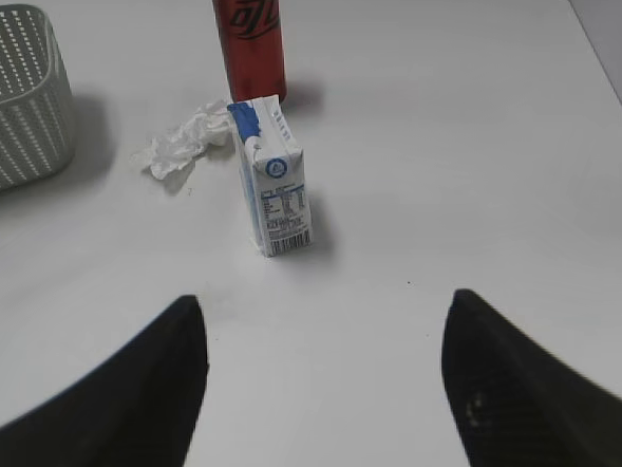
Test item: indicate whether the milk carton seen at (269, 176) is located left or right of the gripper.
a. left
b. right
a
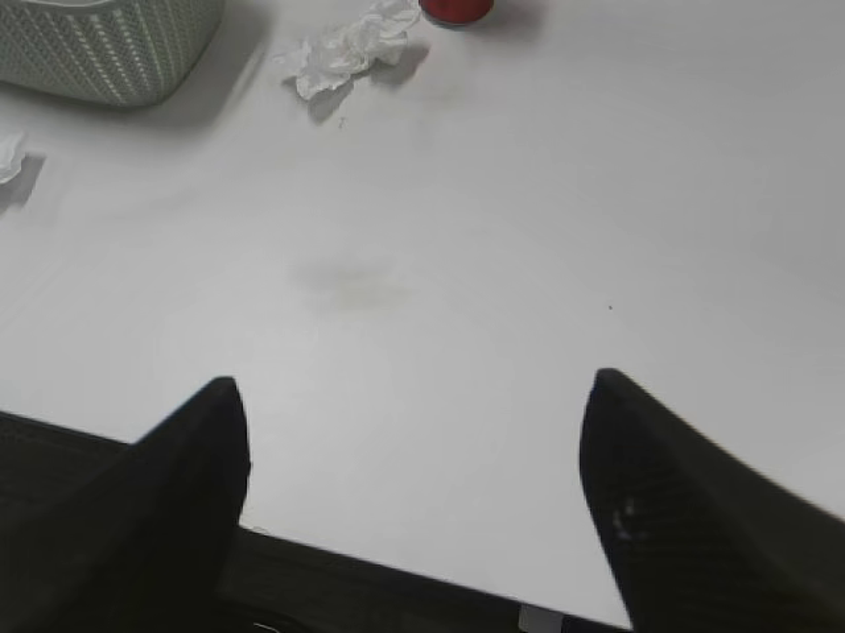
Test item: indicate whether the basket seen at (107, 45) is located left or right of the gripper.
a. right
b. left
b
